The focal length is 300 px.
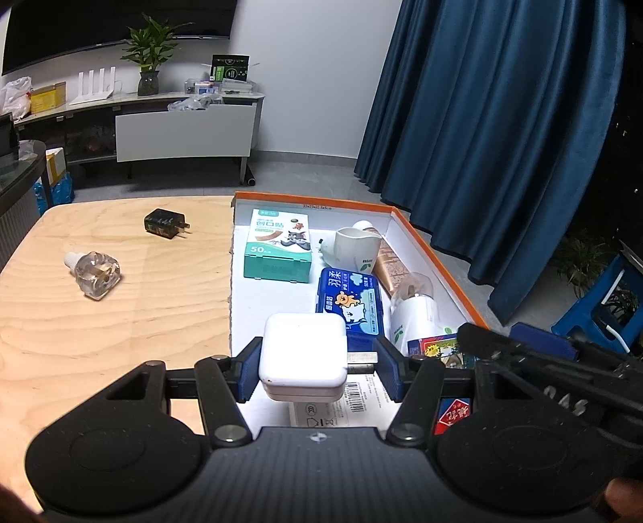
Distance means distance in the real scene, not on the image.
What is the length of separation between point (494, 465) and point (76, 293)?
1.169 feet

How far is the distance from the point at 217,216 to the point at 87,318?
238mm

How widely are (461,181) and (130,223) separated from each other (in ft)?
3.990

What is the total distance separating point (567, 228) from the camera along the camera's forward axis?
734 millimetres

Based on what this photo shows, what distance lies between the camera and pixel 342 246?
1.014ft

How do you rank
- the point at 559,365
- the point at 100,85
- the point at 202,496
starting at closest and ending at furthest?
the point at 202,496
the point at 559,365
the point at 100,85

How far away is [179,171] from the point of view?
1414mm

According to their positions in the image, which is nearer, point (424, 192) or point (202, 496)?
point (202, 496)

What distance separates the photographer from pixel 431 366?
93mm

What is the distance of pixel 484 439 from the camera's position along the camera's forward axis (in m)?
0.052

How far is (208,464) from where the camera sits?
4.9cm

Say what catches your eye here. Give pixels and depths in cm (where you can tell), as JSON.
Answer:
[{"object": "white cup", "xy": [354, 250], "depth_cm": 30.7}, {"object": "black plug adapter", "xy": [165, 223], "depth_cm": 33.8}, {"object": "white charger block", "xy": [302, 354], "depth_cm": 12.8}, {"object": "clear glass bottle", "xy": [95, 274]}, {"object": "orange-rimmed box", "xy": [433, 260], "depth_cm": 34.6}, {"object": "blue tissue pack", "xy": [352, 302], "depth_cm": 27.1}]

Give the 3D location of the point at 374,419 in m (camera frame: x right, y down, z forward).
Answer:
(0.037, 0.099, 0.188)

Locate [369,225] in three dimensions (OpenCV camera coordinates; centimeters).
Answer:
(6.5, -6.8, 39.7)

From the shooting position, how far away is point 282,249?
317 millimetres

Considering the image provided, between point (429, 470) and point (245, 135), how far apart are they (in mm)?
1351

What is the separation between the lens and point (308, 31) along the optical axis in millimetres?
1266

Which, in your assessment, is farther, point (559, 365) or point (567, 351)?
point (567, 351)
